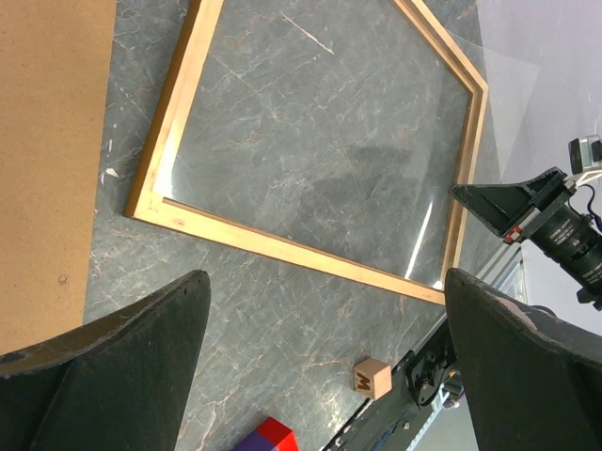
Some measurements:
Question: Using depth, how far is pixel (100, 139) from pixel (41, 168)? Tell me briefly.
Answer: approx 3.7 cm

Question: With pixel (41, 168) as zero, what's the depth of pixel (332, 198)? Answer in a sentence.
Answer: It's 16.4 cm deeper.

Question: Tell me the distance from the camera to pixel (447, 342). Answer in a sentence.
Answer: That's 55.9 cm.

Question: Which is the more faraway one, pixel (103, 158) or pixel (483, 398)? Answer in a sentence.
Answer: The more distant is pixel (103, 158).

Question: How far is pixel (100, 139) from where the picture was taken? Tell me briefly.
Answer: About 26.2 cm from the camera.

Question: If you measured straight from pixel (332, 198) to pixel (106, 349) with a ruler, what would you get? Tell me briefly.
Answer: 33.7 cm or so.

Question: How far do you reckon pixel (447, 342) is from pixel (483, 398)? Answer in a sentence.
Answer: It comes to 49.3 cm.

